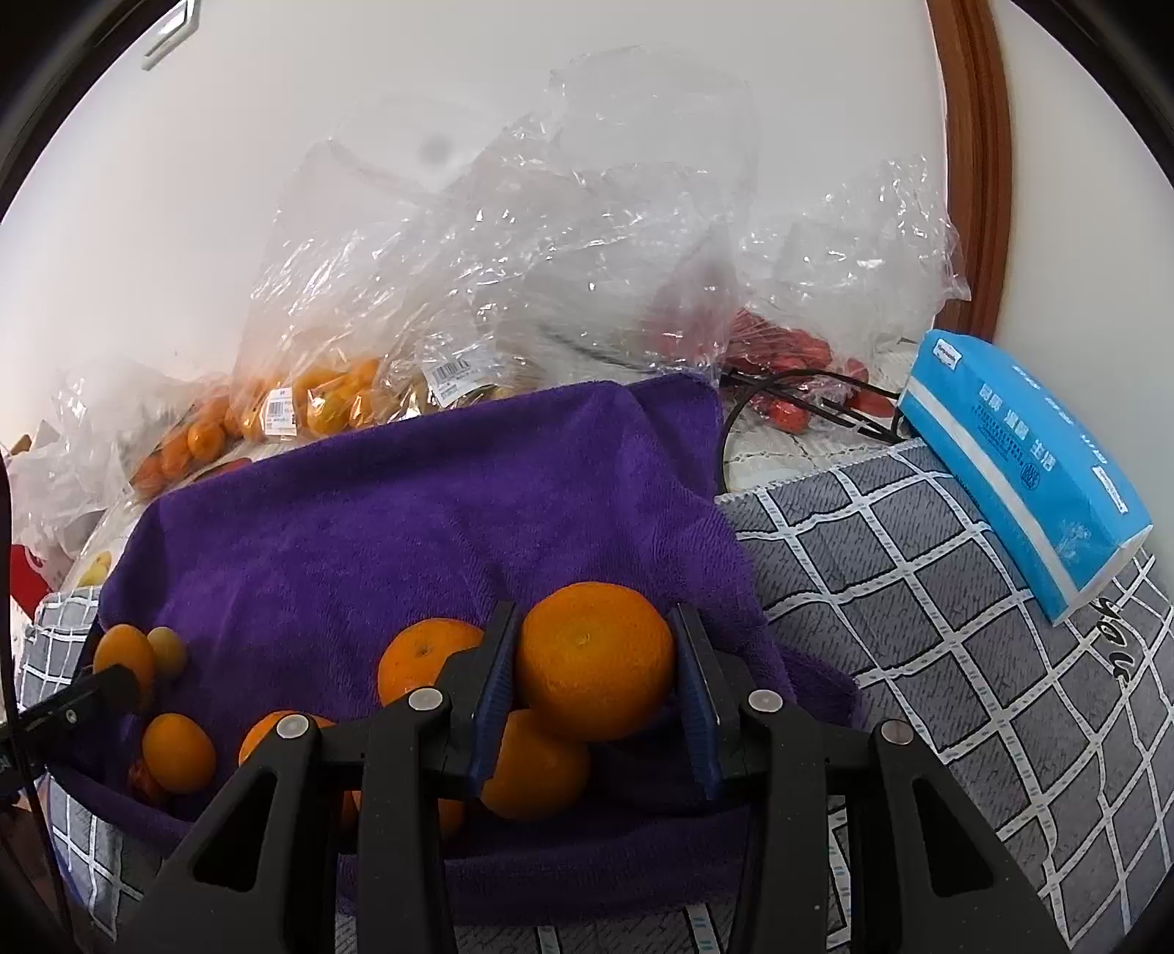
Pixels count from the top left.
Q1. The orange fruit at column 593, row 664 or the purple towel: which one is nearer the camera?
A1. orange fruit

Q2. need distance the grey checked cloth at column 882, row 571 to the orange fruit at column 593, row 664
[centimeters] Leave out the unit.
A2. 13.6

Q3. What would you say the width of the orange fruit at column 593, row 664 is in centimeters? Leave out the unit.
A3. 3.7

